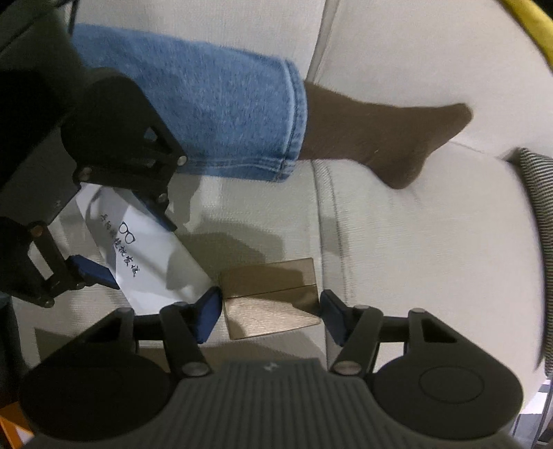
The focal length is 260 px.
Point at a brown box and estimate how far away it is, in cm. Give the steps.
Location: (269, 298)
Edge pixels: (224, 305), (317, 290)
Size in pixels = sqrt((317 - 224)^2 + (305 - 290)^2) = 94 px
True size ≈ 4.8 cm
Depth = focal length * true size / size in pixels = 260 * 4.8 / 94 = 13.3 cm
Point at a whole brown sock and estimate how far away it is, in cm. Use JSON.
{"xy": [392, 141], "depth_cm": 26.5}
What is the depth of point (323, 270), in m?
0.242
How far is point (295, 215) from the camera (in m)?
0.251
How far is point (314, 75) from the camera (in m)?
0.266
